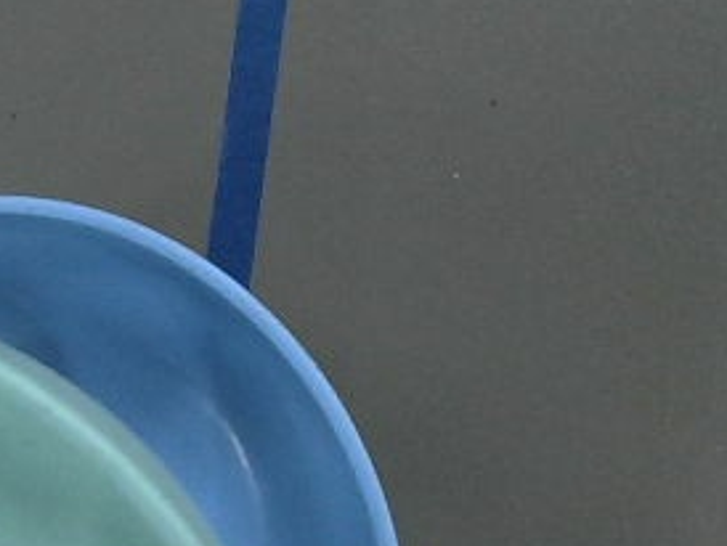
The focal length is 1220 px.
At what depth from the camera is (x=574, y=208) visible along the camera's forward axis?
24.1cm

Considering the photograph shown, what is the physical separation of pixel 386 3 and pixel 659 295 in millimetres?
76

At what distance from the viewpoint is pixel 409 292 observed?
0.244 m

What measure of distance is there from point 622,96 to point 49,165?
0.115 m

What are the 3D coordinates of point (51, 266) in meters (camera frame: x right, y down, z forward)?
(-0.055, -0.001, 0.211)

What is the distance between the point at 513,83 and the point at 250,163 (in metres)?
0.054

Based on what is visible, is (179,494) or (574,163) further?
(574,163)

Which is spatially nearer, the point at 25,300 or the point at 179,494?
the point at 179,494

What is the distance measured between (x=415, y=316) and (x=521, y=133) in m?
0.041

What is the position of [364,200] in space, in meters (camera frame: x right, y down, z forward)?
(0.000, -0.014, 0.244)

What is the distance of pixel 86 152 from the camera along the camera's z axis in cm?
24.9

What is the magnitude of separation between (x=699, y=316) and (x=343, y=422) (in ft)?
0.252

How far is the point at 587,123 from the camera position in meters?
0.240

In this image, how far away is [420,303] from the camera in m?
0.244

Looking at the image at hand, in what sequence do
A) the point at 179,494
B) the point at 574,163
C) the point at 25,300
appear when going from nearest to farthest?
the point at 179,494
the point at 25,300
the point at 574,163

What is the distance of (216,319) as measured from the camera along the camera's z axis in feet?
0.684

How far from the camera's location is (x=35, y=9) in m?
0.249

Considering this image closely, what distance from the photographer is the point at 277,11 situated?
0.244 m

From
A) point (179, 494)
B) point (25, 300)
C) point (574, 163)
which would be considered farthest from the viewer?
point (574, 163)

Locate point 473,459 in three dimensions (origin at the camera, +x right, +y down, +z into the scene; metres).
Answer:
(0.020, 0.035, 0.245)

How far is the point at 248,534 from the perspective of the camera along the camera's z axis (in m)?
0.233
